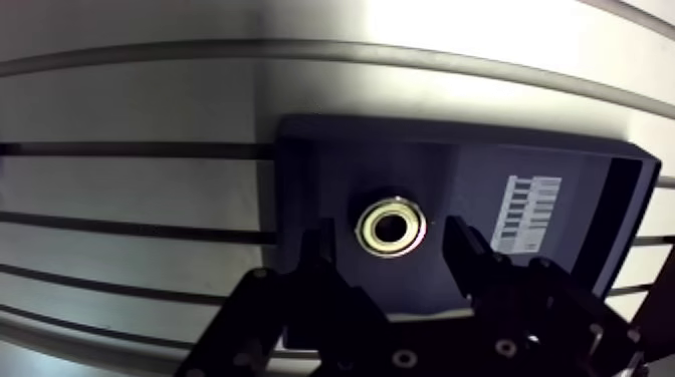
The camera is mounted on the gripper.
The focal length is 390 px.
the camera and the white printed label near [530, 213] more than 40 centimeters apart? No
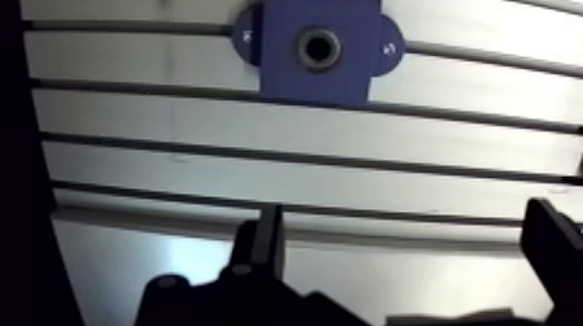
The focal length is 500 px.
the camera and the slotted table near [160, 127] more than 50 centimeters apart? No
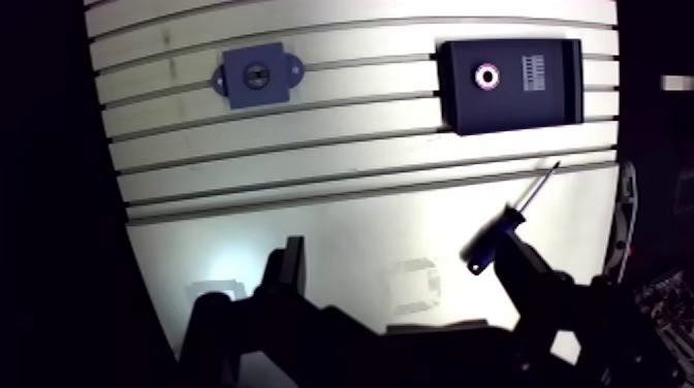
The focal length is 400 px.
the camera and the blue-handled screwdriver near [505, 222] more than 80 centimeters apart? No
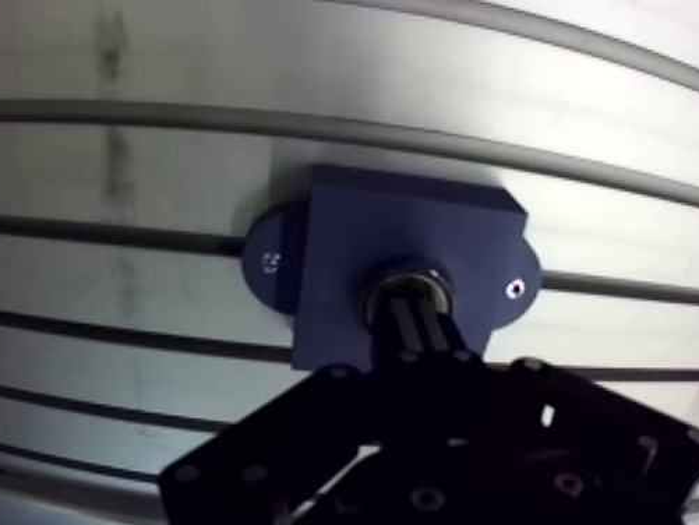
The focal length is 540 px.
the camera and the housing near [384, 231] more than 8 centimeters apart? Yes
